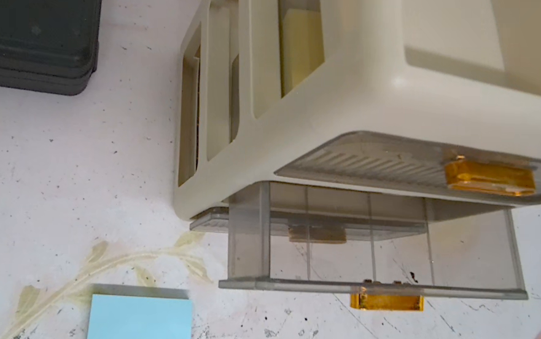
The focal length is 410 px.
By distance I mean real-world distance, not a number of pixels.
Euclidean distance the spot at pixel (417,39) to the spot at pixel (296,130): 6 cm
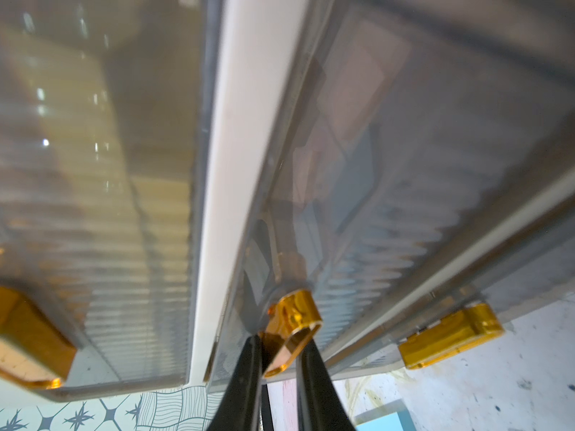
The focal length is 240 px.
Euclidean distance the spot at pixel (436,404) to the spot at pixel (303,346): 16 cm
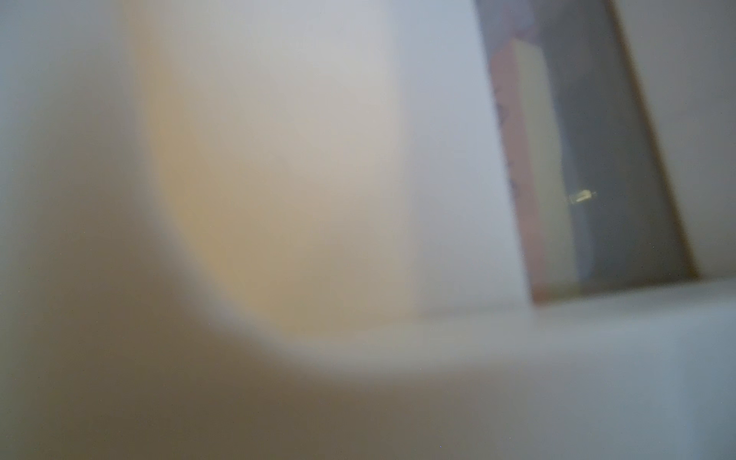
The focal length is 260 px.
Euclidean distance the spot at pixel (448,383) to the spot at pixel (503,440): 11 cm
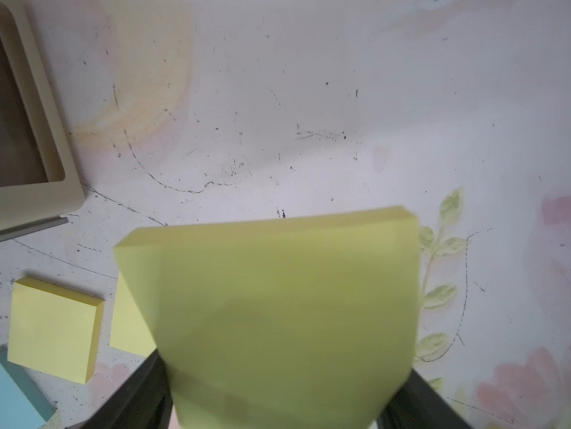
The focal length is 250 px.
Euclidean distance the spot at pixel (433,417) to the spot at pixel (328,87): 19 cm
